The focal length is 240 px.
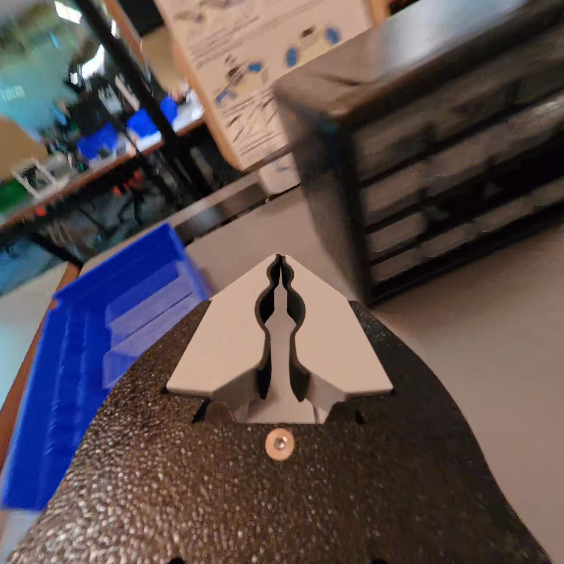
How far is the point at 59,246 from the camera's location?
1.956m

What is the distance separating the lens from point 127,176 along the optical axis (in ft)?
5.003

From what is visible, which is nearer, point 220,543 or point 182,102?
point 220,543

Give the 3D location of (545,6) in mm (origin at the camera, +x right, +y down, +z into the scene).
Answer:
(136, -143, 123)

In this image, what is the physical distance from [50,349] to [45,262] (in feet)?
11.664

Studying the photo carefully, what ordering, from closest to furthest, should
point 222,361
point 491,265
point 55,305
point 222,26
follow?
point 222,361
point 491,265
point 222,26
point 55,305

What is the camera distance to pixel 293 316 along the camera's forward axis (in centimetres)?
11.0

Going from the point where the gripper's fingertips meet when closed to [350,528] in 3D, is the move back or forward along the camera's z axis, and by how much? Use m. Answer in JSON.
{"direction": "back", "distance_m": 0.113}

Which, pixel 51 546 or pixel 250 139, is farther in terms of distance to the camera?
pixel 250 139

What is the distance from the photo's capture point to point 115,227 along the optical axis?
2.725 m

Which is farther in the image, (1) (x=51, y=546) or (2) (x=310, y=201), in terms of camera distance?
(2) (x=310, y=201)

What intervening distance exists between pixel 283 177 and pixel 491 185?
40.9 centimetres

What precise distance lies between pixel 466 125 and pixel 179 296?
410 millimetres

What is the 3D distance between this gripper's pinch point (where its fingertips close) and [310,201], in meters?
0.173

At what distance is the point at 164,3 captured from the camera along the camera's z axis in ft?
1.136

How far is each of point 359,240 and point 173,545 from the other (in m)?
0.203

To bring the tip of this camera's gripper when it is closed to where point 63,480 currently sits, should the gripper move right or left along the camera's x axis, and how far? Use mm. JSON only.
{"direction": "left", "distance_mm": 45}

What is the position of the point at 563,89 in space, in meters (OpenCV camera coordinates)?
(0.199, -0.137, 0.168)

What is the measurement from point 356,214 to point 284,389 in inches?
7.79

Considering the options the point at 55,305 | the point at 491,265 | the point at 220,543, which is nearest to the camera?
the point at 220,543

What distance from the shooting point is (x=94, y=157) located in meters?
1.550

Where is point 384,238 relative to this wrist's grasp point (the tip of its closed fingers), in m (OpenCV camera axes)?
(0.094, -0.025, 0.062)

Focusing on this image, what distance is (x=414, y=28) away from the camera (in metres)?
0.174

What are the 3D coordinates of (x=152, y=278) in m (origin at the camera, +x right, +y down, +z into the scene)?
(-0.230, -0.005, 0.421)

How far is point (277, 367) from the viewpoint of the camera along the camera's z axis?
0.283 m

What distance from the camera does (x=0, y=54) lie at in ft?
11.164

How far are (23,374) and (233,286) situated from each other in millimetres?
553
